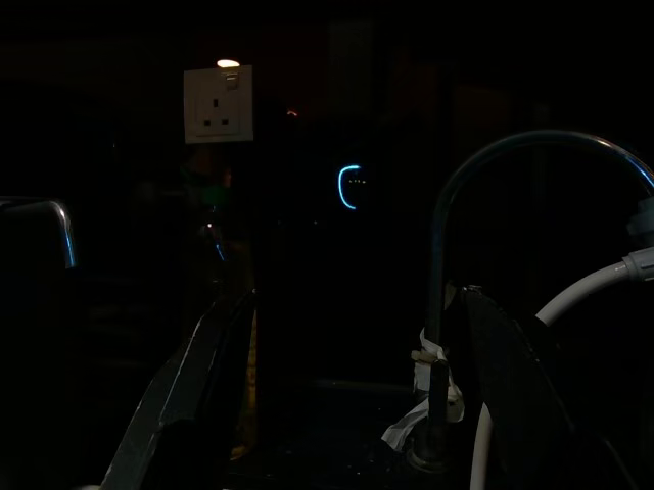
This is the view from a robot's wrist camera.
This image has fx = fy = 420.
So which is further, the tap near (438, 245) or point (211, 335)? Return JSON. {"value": "tap near (438, 245)"}
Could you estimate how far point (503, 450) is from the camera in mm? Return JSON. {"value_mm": 87}
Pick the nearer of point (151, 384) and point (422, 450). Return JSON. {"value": "point (151, 384)"}
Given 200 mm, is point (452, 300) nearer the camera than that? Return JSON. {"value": false}
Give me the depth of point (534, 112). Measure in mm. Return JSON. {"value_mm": 412}
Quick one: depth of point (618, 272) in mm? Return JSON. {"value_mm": 292}
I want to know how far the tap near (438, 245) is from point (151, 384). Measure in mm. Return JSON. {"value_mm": 311}
